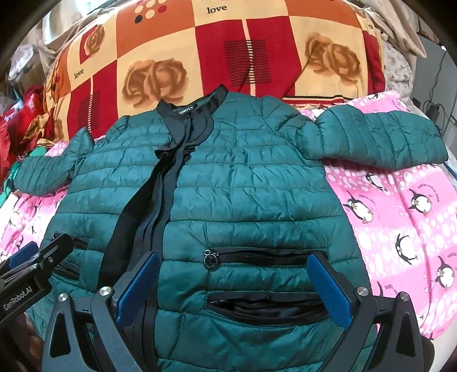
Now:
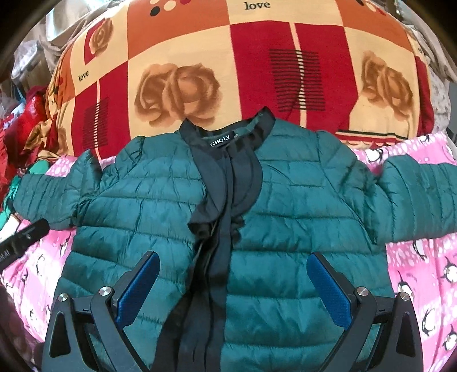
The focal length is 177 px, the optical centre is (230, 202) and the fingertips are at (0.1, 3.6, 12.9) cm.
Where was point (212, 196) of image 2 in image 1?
[175, 139]
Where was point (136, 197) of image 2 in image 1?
[120, 148]
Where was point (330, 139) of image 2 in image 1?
[273, 100]
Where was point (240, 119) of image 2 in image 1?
[202, 95]
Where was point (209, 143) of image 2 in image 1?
[177, 113]
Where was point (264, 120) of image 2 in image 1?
[218, 93]
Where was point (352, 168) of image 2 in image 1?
[292, 117]
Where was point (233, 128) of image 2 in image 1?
[196, 102]
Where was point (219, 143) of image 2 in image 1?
[185, 112]
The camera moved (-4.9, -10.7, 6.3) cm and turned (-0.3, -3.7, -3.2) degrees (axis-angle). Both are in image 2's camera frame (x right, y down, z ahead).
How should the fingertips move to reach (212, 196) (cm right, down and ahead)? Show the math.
Same point in image 1: (175, 139)
Lens distortion: too large to triangulate
Estimated depth ≈ 22.0 cm
Right of the camera = (x - centre x) × depth / focal length = (212 - 230) × 22.0 / 177 = -2.2 cm
Down from the camera = (y - centre y) × depth / focal length = (196 - 202) × 22.0 / 177 = -0.7 cm
Offset = (right, down, depth) - fingertips = (-2.2, -0.7, 22.0) - (0.1, 3.6, 12.9) = (-2.3, -4.3, 9.1) cm
If I closed now, would that point be between the fingertips? no
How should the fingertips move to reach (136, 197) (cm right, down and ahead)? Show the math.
Same point in image 1: (120, 148)
Lens distortion: too large to triangulate
Estimated depth ≈ 22.9 cm
Right of the camera ≈ -13.6 cm
Down from the camera ≈ -0.8 cm
Offset = (right, down, depth) - fingertips = (-13.6, -0.8, 22.9) - (0.1, 3.6, 12.9) = (-13.7, -4.4, 10.0) cm
If I closed now, would that point be between the fingertips? no
